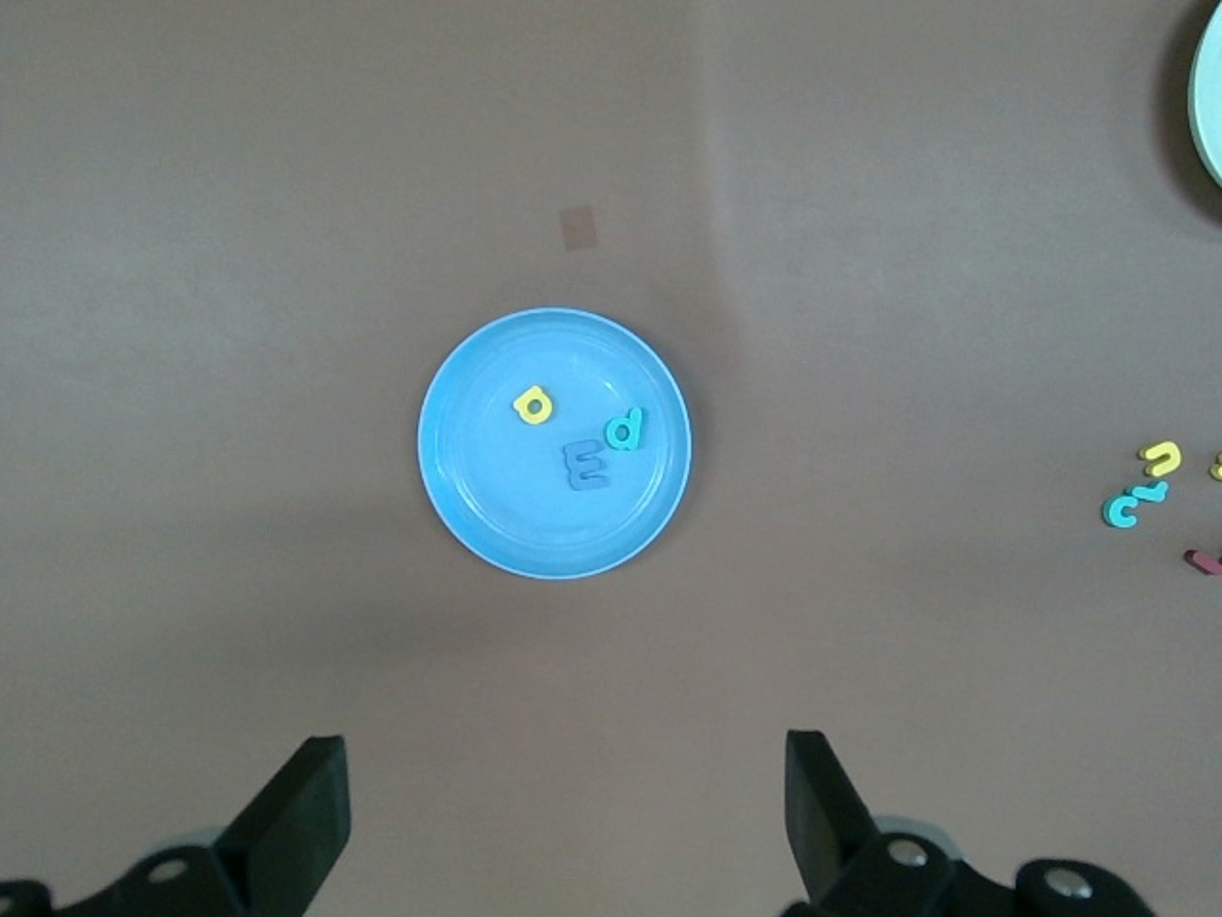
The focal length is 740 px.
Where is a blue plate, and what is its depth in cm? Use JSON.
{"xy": [558, 486], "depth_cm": 56.0}
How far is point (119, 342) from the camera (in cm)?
54.7
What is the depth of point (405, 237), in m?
0.537
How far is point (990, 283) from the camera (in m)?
0.542
